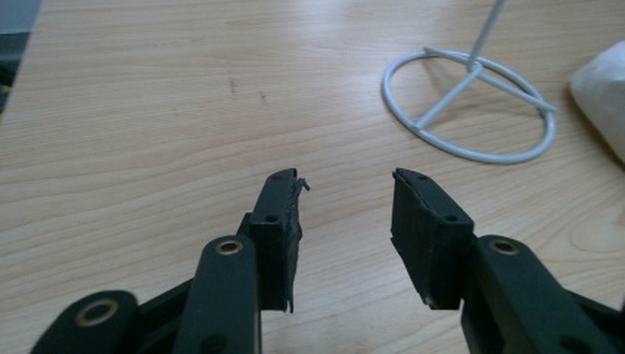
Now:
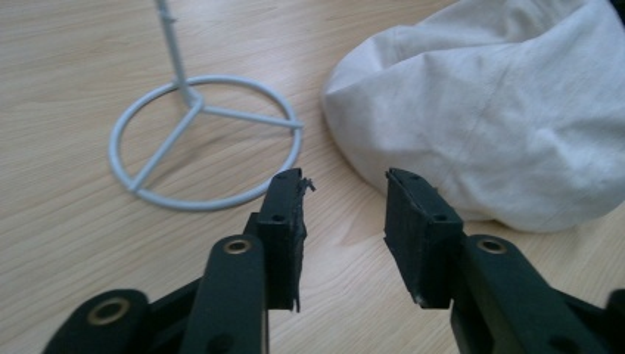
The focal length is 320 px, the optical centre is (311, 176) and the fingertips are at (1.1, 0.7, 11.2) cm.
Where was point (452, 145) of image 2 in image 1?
out of view
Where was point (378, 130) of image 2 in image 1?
out of view
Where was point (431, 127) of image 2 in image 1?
out of view
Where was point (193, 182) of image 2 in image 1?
[461, 135]
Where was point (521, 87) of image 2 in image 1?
out of view
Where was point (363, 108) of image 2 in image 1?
out of view
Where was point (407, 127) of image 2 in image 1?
out of view
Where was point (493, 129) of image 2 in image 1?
out of view
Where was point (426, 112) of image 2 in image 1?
out of view
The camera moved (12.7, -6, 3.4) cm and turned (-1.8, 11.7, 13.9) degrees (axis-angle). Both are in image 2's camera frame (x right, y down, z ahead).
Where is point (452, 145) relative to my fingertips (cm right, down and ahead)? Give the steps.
Match in image 1: out of view, so can't triangulate
Estimated depth ≈ 17.9 cm
Right of the camera = (x - centre x) × depth / focal length = (452 - 311) × 17.9 / 320 = 7.9 cm
Down from the camera = (y - centre y) × depth / focal length = (145 - 176) × 17.9 / 320 = -1.7 cm
Offset = (right, down, depth) - fingertips = (7.9, -1.7, 17.9) - (1.1, 0.7, 11.2) = (6.8, -2.4, 6.7) cm
Would closing now pinch that exact spot? no
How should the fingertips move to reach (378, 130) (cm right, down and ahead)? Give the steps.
Match in image 1: out of view, so can't triangulate
Estimated depth ≈ 19.8 cm
Right of the camera = (x - centre x) × depth / focal length = (378 - 311) × 19.8 / 320 = 4.1 cm
Down from the camera = (y - centre y) × depth / focal length = (130 - 176) × 19.8 / 320 = -2.8 cm
Offset = (right, down, depth) - fingertips = (4.1, -2.8, 19.8) - (1.1, 0.7, 11.2) = (3.0, -3.5, 8.6) cm
Would closing now pinch that exact spot? no
